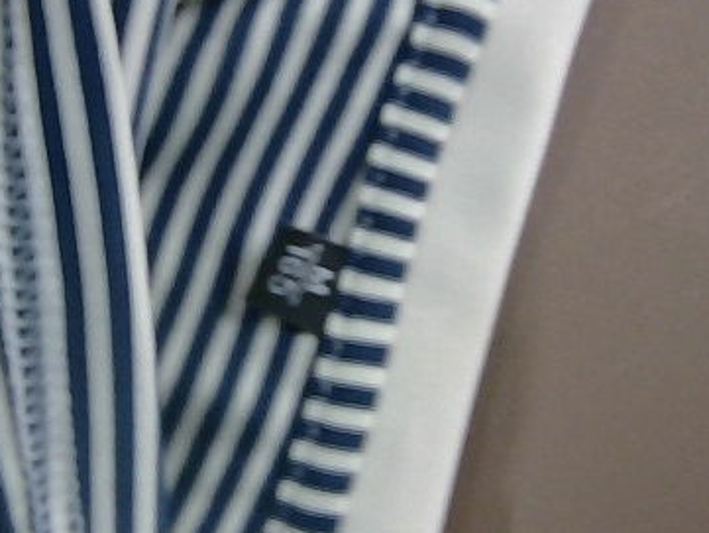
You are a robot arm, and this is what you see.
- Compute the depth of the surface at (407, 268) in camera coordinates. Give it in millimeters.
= 145
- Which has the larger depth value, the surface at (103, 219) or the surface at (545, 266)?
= surface at (545, 266)
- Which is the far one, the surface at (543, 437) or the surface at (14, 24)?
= surface at (543, 437)
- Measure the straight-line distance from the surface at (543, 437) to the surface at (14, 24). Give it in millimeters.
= 115
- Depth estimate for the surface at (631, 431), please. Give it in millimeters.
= 179
